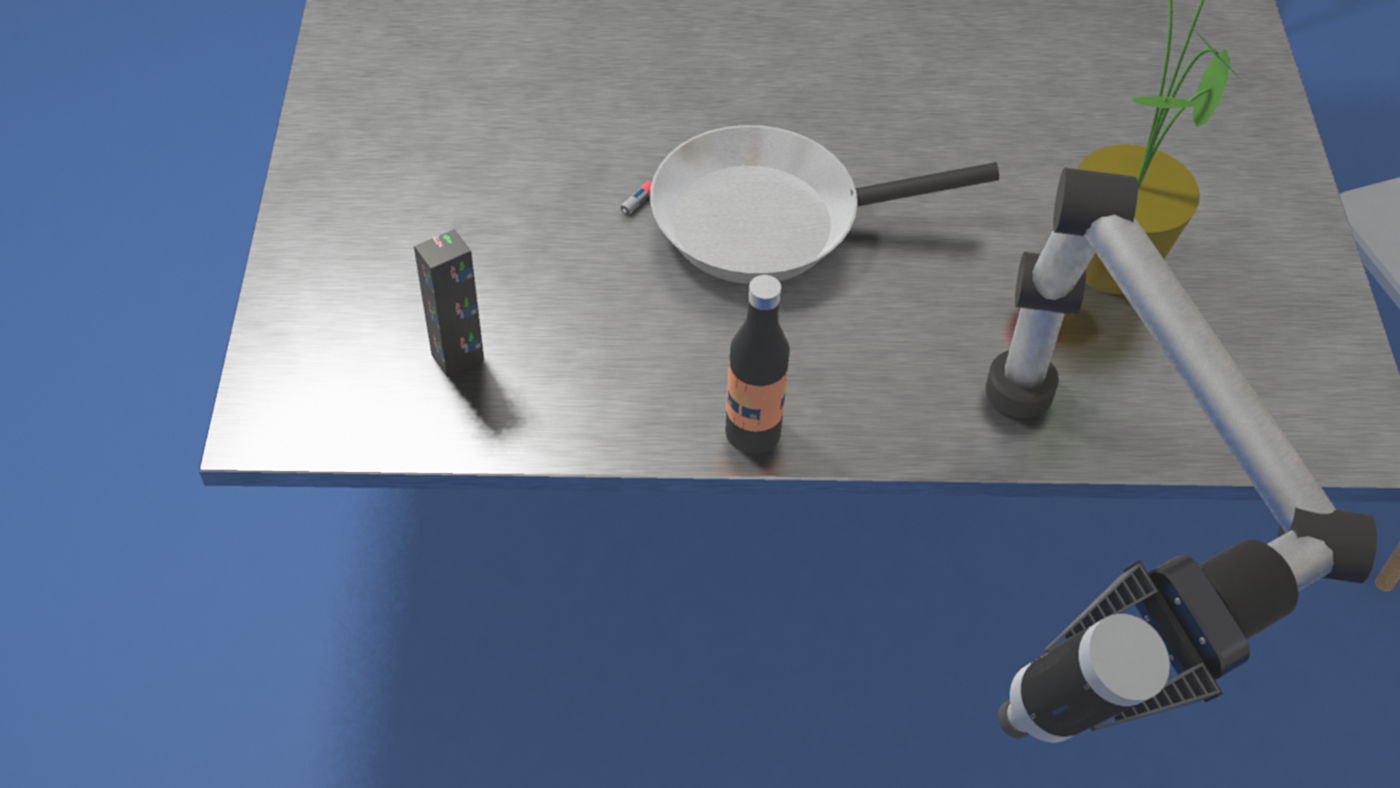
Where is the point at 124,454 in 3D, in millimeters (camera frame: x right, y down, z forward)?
(-921, 97, 2664)

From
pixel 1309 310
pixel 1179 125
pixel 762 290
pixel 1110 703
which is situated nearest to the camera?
pixel 1110 703

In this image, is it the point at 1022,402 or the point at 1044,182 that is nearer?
the point at 1022,402

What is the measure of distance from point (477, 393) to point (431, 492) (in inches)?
34.23

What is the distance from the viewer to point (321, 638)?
2.47 metres

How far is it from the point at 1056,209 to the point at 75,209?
2111 millimetres

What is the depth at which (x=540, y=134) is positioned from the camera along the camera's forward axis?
2.05 m

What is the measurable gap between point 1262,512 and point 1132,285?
1383 millimetres

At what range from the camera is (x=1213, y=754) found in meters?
2.39

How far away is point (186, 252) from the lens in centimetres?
293.6

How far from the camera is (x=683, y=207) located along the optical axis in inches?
77.68

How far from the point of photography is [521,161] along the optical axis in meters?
2.02

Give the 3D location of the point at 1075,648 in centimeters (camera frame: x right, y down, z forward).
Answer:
(26.1, 17.7, 116.0)

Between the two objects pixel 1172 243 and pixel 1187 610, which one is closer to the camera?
pixel 1187 610

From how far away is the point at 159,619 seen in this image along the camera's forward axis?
248.1cm

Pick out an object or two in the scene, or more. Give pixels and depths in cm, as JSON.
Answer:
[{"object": "battery", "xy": [636, 199], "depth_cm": 196.6}]

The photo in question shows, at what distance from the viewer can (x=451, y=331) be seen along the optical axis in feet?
5.77

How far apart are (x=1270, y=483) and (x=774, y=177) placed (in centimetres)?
82.9
